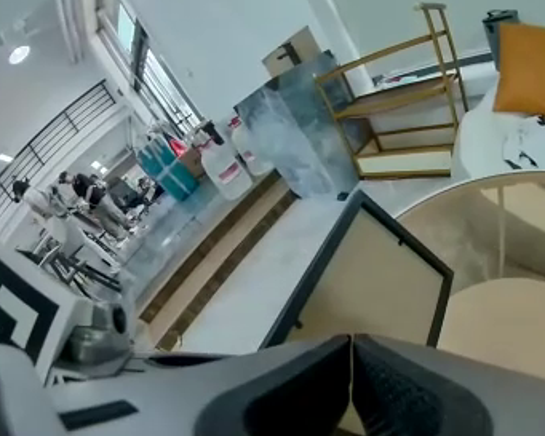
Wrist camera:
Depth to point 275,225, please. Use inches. Roughly 68.3 in
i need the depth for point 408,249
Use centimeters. Roughly 21.8 cm
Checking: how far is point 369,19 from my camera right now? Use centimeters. Roughly 113.0 cm
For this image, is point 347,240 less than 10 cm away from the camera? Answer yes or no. No
